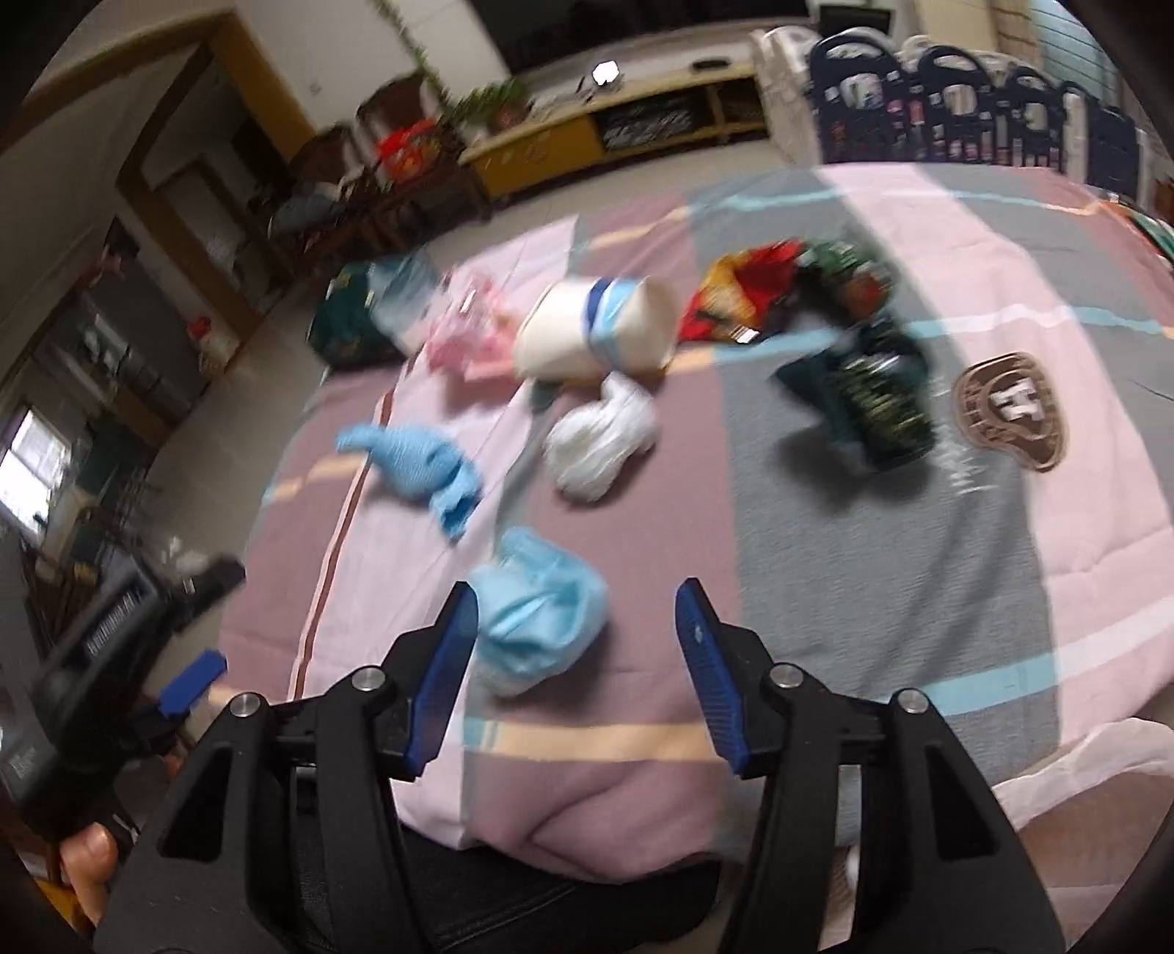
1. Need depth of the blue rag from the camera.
25.9 cm.
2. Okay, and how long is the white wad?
6.5 cm.
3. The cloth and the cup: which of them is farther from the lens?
The cup.
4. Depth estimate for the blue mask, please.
14.8 cm.
